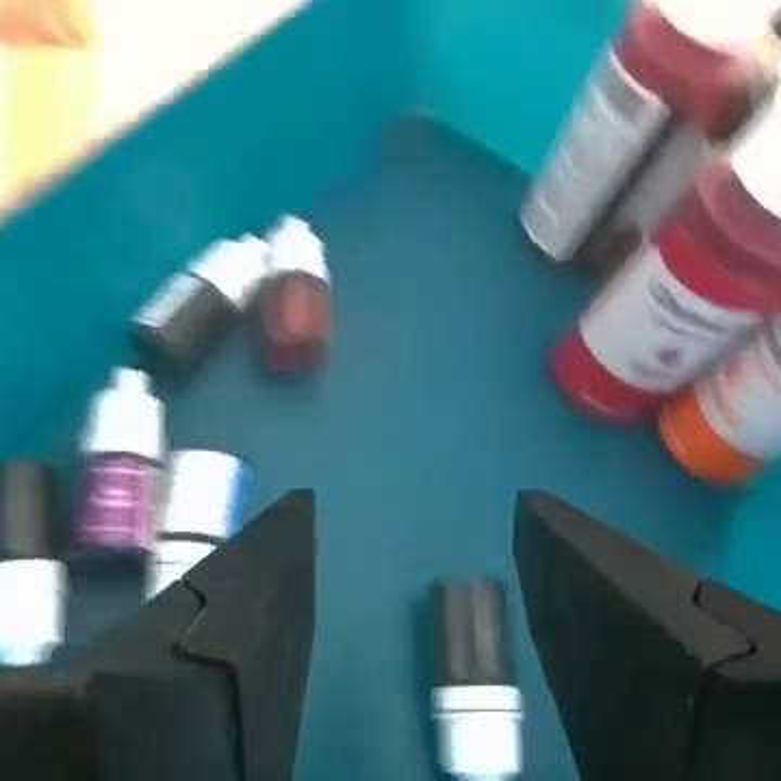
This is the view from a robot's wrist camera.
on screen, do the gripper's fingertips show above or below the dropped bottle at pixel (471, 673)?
above
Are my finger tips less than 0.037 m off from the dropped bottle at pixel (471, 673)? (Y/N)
N
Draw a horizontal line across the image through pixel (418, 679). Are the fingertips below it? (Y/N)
N
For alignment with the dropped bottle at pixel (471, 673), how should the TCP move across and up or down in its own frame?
right by 0.016 m, then down by 0.055 m
